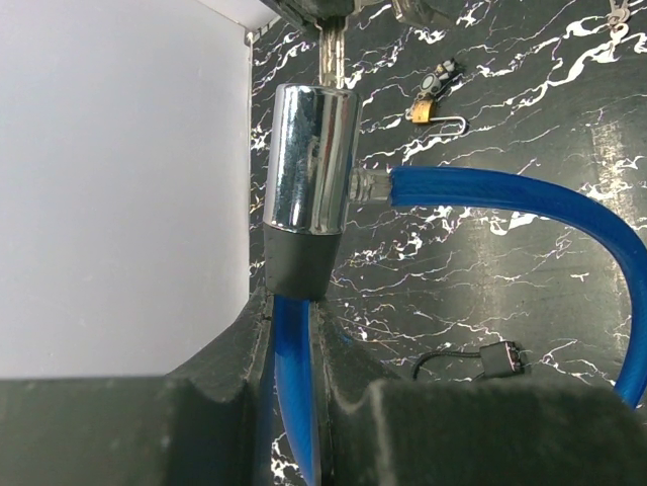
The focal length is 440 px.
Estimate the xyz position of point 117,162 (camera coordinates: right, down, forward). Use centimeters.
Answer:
(-35.5, -13.9, 73.5)

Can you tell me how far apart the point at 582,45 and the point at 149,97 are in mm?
683

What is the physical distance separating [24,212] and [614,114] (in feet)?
2.48

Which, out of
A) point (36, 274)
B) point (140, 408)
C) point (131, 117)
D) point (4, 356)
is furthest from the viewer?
point (131, 117)

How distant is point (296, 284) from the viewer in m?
0.13

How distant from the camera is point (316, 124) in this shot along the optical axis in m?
0.11

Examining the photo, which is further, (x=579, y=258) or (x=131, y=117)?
(x=131, y=117)

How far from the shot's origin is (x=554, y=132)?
47.9cm

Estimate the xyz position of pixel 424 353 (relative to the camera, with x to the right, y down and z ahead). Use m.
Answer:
(0.125, 0.138, 0.553)

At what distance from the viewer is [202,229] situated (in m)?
0.83

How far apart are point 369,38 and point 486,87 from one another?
0.24 m

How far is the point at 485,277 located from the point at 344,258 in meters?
0.23

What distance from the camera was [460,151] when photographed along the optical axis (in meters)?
0.56

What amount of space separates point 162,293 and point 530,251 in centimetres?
57.5

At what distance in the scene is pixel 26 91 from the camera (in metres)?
0.65

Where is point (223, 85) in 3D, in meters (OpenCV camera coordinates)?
(-0.214, -0.337, 0.929)

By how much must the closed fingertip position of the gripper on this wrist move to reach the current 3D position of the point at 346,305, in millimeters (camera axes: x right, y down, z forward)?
(45, 74, 513)

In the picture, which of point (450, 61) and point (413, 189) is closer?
point (413, 189)

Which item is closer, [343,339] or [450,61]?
[343,339]

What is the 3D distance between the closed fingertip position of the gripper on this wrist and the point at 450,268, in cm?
42.8

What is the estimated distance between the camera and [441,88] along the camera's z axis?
23.07 inches

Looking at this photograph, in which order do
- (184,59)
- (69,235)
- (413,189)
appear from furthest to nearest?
(184,59) → (69,235) → (413,189)

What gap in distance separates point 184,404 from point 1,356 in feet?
2.29

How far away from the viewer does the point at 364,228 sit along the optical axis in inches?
25.76

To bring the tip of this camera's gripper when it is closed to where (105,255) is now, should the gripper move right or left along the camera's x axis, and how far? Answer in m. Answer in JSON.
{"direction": "left", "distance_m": 0.345}

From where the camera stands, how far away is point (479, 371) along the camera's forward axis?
0.50 metres

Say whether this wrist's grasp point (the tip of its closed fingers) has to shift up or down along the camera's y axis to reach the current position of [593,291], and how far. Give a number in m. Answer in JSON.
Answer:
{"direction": "down", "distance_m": 0.027}
